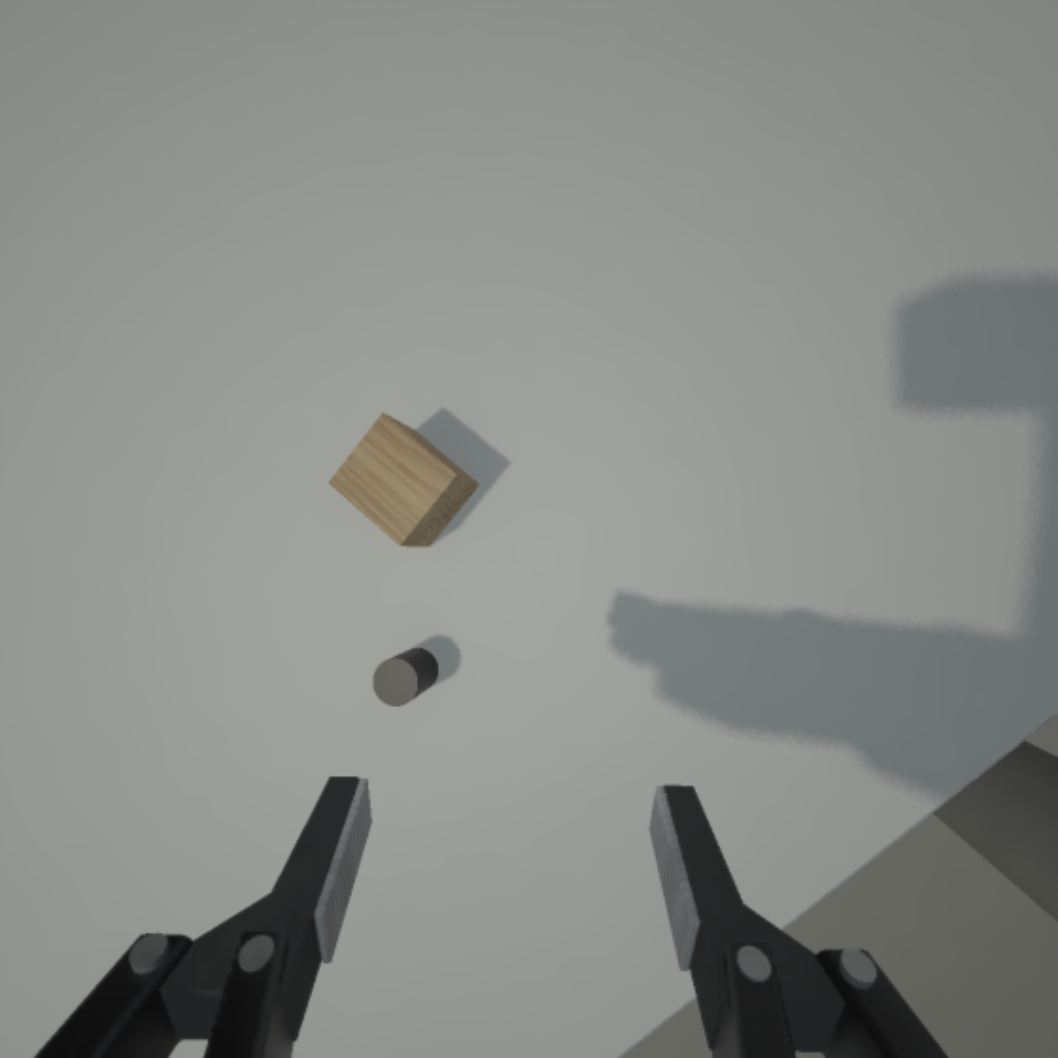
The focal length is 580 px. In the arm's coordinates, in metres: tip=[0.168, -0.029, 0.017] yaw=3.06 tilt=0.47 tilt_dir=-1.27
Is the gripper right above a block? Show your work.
Block: at (403, 482)
Going straight down, the gripper lands at: (569, 680)
Offset right in the image ~ -0.058 m
Offset up in the image ~ 0.074 m
Image right, in the arm's axes = (cos(yaw), sin(yaw)) = (cos(3.06), sin(3.06)) = (-0.997, 0.082)
Image up, in the arm's axes = (-sin(yaw), cos(yaw)) = (-0.082, -0.997)
Move = offset right * image right + offset up * image up = -0.058 * (-0.997, 0.082) + 0.074 * (-0.082, -0.997) = (0.052, -0.079) m
Target = tip + move = (0.168, -0.029) + (0.052, -0.079) = (0.220, -0.108) m
Distance to move = sqrt(0.052**2 + (-0.079)**2) = 0.095 m
Lined up (within 0.02 m)? 0.095 >= 0.02, so no
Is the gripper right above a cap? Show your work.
Cap: at (405, 677)
Going straight down, the gripper lands at: (569, 680)
Offset right in the image ~ -0.058 m
Offset up in the image ~ 0.002 m
Image right, in the arm's axes = (cos(yaw), sin(yaw)) = (cos(3.06), sin(3.06)) = (-0.997, 0.082)
Image up, in the arm's axes = (-sin(yaw), cos(yaw)) = (-0.082, -0.997)
Move = offset right * image right + offset up * image up = -0.058 * (-0.997, 0.082) + 0.002 * (-0.082, -0.997) = (0.058, -0.007) m
Target = tip + move = (0.168, -0.029) + (0.058, -0.007) = (0.226, -0.036) m
Distance to move = sqrt(0.058**2 + (-0.007)**2) = 0.058 m
Lined up (within 0.02 m)? 0.058 >= 0.02, so no
